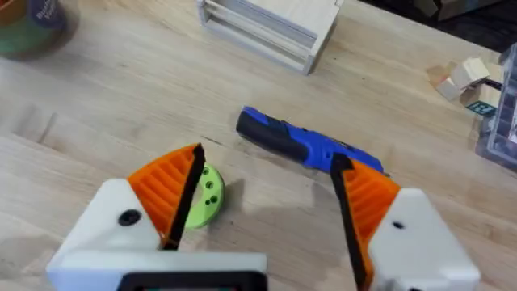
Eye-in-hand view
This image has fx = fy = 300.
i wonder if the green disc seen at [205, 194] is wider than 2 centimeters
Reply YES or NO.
YES.
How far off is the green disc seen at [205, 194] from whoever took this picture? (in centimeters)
Approx. 37 centimeters.
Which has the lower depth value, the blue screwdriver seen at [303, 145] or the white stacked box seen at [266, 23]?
The blue screwdriver.
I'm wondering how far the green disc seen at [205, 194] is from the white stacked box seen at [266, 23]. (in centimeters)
Approx. 26 centimeters.
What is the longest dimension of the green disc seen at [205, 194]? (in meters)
Approx. 0.07 meters.
